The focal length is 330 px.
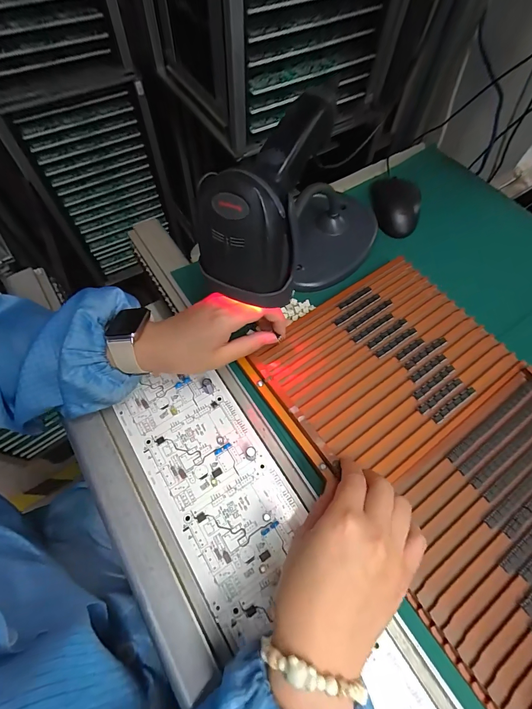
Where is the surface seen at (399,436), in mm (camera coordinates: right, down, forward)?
(127, 78, 315)

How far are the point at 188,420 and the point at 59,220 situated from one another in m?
0.936

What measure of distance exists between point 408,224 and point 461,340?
0.205 metres

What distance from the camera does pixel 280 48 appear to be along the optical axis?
578mm

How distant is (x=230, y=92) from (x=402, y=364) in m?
0.594

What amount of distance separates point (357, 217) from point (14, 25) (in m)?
0.834

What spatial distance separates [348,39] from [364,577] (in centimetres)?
86.3

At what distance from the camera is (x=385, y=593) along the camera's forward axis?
0.206 meters

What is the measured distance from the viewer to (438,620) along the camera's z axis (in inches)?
10.09

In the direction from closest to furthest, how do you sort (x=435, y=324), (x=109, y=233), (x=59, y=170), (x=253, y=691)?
1. (x=253, y=691)
2. (x=435, y=324)
3. (x=59, y=170)
4. (x=109, y=233)

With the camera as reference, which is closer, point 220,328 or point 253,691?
point 253,691

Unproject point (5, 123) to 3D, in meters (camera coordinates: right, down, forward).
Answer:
(-0.566, -0.502, 0.721)

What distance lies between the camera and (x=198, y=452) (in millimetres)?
339

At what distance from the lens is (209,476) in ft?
1.077

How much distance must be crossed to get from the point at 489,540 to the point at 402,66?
86.8cm

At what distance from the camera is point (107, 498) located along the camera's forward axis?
0.310 meters

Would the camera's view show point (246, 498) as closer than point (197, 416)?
Yes

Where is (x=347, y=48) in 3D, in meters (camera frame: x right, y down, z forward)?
(0.158, -0.591, 0.641)

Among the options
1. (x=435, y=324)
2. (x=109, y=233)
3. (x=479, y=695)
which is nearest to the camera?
(x=479, y=695)

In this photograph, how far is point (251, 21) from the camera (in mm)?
525

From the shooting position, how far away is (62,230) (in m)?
1.004

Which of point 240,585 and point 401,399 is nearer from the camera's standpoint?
point 240,585

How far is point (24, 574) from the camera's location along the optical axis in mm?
240
